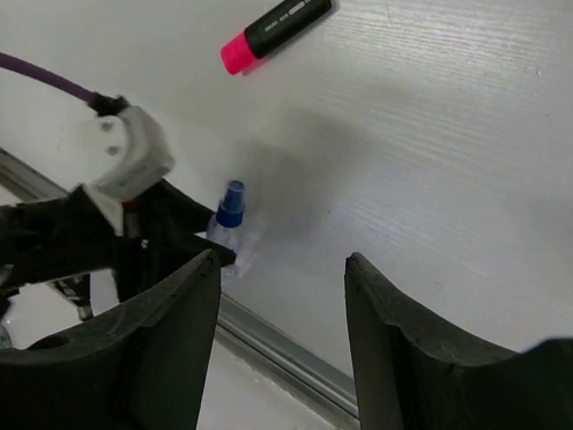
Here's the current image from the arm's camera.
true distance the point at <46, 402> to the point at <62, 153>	64.3 centimeters
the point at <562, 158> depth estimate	25.1 centimeters
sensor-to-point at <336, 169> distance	34.9 centimeters
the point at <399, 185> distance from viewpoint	32.0 centimeters
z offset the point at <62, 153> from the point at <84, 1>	11.8 centimeters
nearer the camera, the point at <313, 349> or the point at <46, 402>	the point at <46, 402>
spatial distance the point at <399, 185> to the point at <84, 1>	41.8 centimeters
